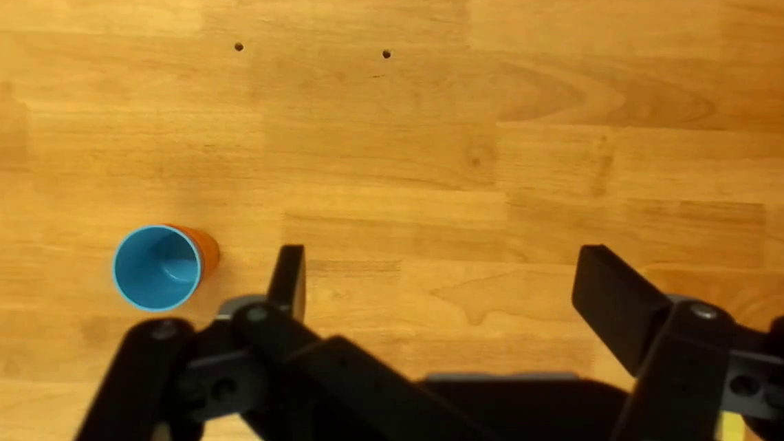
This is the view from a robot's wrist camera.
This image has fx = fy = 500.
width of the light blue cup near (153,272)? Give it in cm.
8.9 cm
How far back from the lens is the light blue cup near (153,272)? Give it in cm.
53.5 cm
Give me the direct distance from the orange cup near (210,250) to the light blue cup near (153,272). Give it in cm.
7.1 cm
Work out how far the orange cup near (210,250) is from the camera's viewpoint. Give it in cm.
52.0 cm
